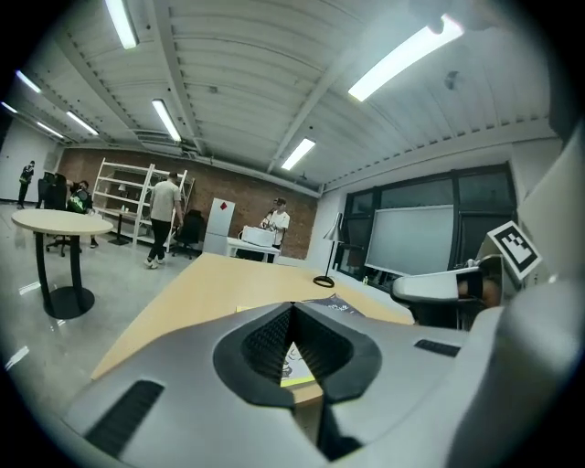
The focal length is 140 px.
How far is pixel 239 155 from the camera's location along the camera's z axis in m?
3.30

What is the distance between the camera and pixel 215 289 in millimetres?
469

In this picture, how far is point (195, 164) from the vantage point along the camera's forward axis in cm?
317.5

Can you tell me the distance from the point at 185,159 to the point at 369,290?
5571 mm

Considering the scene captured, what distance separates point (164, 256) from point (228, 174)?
266.0 cm

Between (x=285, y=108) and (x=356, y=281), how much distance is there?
11.272 feet

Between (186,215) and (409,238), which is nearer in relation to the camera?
(409,238)

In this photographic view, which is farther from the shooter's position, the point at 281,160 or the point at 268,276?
the point at 281,160

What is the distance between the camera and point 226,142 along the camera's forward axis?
2711 millimetres

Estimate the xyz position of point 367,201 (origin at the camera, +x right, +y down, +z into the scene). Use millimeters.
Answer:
(1869, -811, 3060)

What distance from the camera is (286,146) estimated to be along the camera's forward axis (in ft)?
8.66

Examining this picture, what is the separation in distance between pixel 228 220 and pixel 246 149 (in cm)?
179.5

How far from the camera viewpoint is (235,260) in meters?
0.95

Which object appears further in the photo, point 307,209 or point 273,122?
point 307,209

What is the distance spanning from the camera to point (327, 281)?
90.0 cm

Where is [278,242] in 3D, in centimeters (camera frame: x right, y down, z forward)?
(-24.1, 14.9, 259.3)

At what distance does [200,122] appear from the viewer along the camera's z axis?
2.04m
